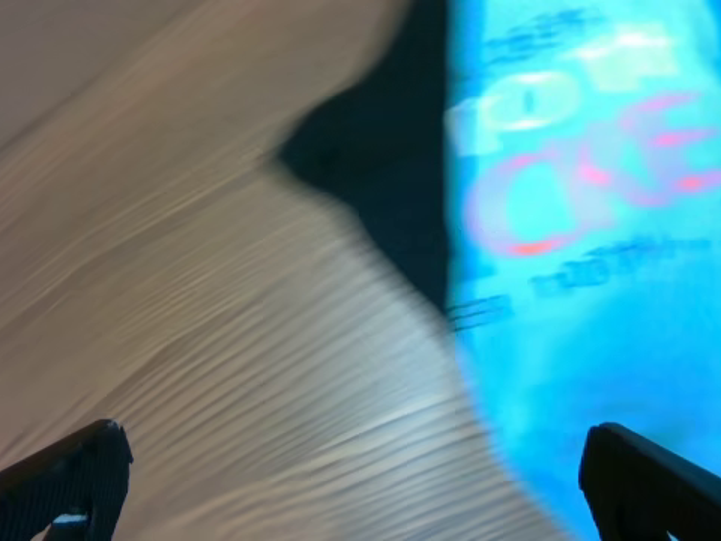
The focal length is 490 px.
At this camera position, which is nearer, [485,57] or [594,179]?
[594,179]

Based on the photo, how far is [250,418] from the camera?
0.352 metres

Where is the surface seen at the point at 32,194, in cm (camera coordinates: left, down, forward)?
(30.1, -7.0, 43.9)

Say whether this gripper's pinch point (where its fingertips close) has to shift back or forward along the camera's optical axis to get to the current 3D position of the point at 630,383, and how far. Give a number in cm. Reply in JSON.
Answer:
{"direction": "forward", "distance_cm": 17.0}

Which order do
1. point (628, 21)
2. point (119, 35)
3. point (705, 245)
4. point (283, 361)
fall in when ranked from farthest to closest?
point (119, 35) → point (283, 361) → point (628, 21) → point (705, 245)

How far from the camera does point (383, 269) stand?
0.334 metres

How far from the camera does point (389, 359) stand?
326 millimetres

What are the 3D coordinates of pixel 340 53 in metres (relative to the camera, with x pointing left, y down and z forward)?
(0.015, -0.162, 0.362)

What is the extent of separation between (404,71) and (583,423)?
24.4 cm

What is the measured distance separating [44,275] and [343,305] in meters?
0.281

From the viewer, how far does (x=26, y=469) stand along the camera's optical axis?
0.070 meters

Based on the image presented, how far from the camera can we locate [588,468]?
0.096 m

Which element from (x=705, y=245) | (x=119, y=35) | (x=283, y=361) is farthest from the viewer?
(x=119, y=35)

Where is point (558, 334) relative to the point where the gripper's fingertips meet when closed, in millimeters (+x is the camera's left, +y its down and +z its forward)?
(-114, 2, 184)

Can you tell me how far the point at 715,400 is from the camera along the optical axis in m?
0.251

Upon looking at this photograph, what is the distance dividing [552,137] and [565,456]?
0.599 ft

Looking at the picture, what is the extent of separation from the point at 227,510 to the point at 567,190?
0.314 m

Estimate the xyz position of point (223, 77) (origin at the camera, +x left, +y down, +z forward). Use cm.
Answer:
(11.1, -15.6, 39.1)

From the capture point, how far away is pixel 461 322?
299 mm

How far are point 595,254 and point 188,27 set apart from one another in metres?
0.365

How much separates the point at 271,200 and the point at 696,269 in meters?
0.273

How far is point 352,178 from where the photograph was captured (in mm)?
326

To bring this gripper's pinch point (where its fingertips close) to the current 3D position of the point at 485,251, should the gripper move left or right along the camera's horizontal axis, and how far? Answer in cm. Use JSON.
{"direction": "right", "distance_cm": 7.6}

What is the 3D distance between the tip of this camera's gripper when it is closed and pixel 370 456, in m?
0.245

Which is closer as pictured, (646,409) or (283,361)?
(646,409)

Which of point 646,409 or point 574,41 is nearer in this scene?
point 646,409

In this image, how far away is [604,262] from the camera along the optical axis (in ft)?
0.895
